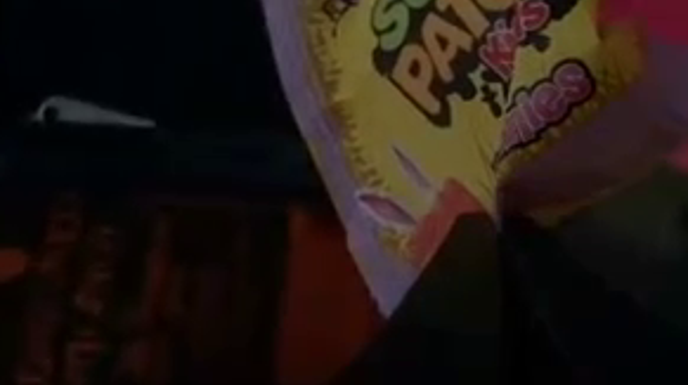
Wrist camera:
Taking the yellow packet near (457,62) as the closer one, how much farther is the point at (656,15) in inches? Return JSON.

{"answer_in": 4.0}

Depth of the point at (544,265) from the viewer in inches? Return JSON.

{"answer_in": 3.3}

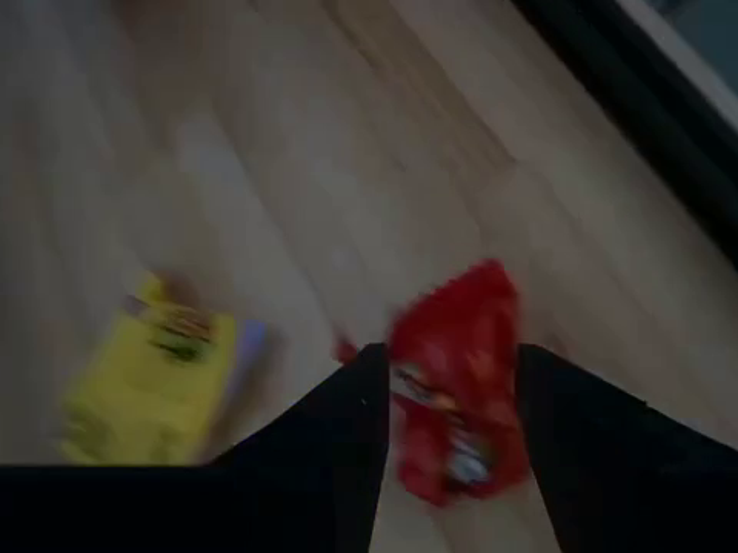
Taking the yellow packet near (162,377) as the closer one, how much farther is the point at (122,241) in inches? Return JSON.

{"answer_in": 1.4}

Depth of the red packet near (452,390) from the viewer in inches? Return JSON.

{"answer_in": 5.6}

